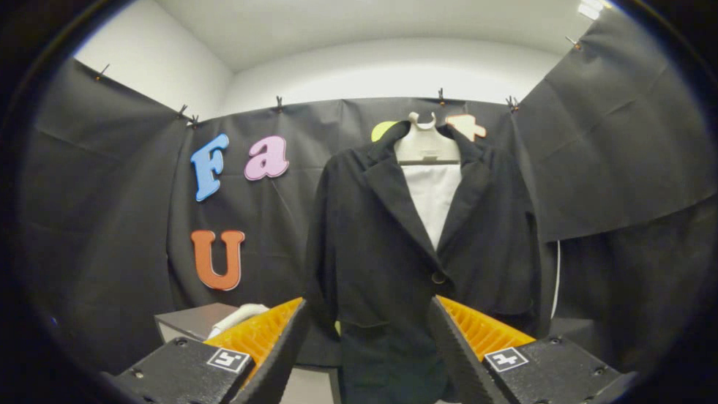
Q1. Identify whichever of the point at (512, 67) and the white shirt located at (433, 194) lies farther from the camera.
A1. point at (512, 67)

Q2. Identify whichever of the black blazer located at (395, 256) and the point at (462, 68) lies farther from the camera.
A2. point at (462, 68)

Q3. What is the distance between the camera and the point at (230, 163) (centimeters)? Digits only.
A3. 97.0

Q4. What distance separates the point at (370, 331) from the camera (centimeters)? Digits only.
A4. 31.5

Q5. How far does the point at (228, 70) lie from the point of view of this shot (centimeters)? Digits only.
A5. 156.7

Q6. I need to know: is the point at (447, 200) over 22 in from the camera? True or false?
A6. false

